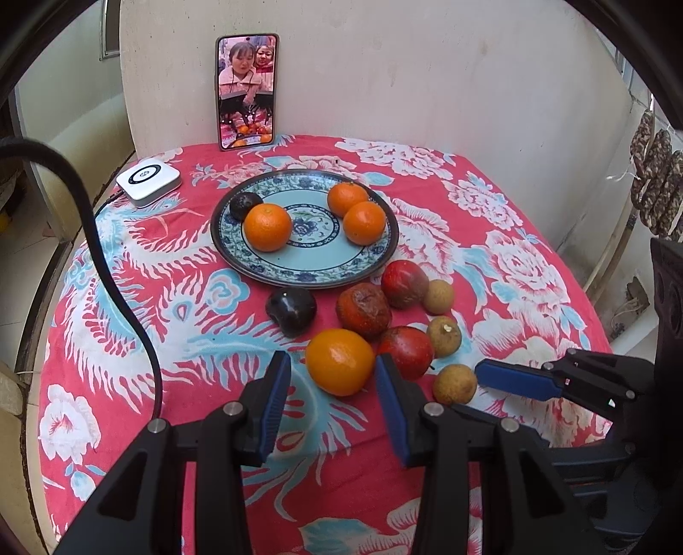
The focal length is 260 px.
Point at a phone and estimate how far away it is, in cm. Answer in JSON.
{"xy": [248, 92], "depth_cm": 24.1}
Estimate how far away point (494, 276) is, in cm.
20.8
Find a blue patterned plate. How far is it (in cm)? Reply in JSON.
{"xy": [299, 278], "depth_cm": 17.0}
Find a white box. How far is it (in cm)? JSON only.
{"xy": [148, 182], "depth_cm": 21.0}
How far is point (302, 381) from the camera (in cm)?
13.6
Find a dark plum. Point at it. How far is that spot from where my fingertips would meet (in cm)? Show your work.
Where the fingertips would meet: at (329, 360), depth: about 13.1 cm
Dark plum: at (291, 311), depth: about 14.0 cm
Forward = object depth - fingertip depth = 14.0 - 13.1 = 0.9 cm
Right of the fingertips: about -2.0 cm
Down from the fingertips: about -2.5 cm
Straight-line distance = sqrt(forward^2 + right^2 + down^2) = sqrt(0.9^2 + (-2.0)^2 + (-2.5)^2) = 3.3 cm
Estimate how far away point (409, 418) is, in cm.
7.4
